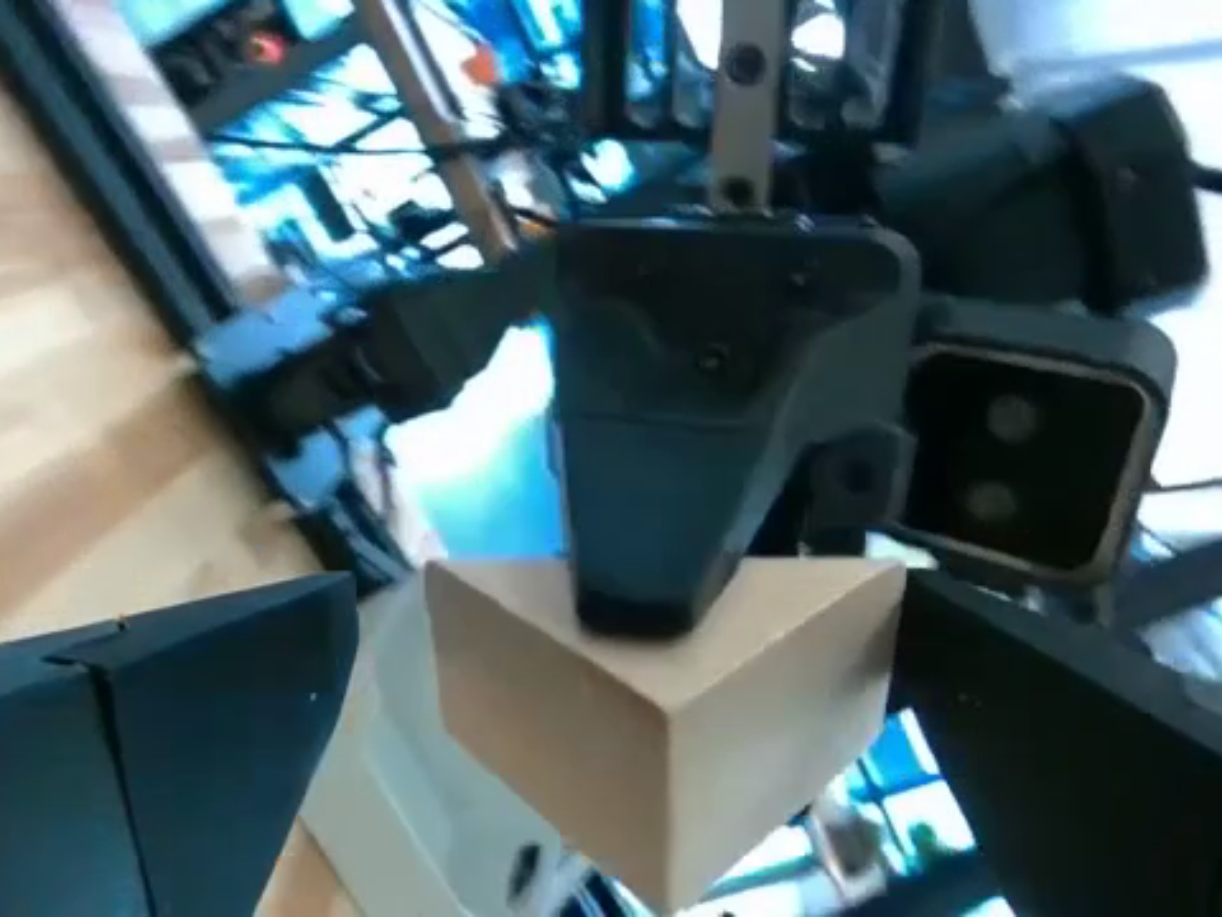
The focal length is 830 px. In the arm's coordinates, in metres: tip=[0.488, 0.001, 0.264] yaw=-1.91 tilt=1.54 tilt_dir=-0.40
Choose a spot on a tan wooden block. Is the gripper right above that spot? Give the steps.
Tan wooden block: at (668, 742)
Where the gripper would land: (624, 611)
Offset right in the image ≈ -0.003 m
Offset up in the image ≈ -0.029 m
Image right, in the arm's axes = (cos(yaw), sin(yaw)) = (cos(-1.91), sin(-1.91)) = (-0.333, -0.943)
Image up, in the arm's axes = (-sin(yaw), cos(yaw)) = (0.943, -0.333)
Move = offset right · image right + offset up · image up = -0.003 · (-0.333, -0.943) + (-0.029) · (0.943, -0.333) = (-0.026, 0.012) m
Goal = tip + move = (0.488, 0.001) + (-0.026, 0.012) = (0.462, 0.013) m
Distance to move = √((-0.026)² + 0.012²) = 0.029 m
Lined up (within 0.02 m)? 0.029 ≥ 0.02, so no
